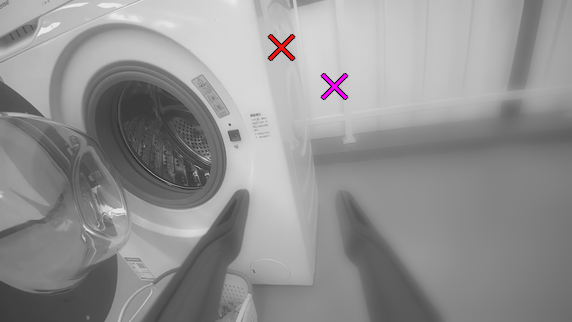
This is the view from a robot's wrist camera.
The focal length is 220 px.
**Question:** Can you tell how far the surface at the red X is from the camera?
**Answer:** Roughly 439 millimeters

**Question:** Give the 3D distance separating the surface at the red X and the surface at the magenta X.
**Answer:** Roughly 689 millimeters

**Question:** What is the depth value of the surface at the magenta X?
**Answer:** Roughly 1065 millimeters

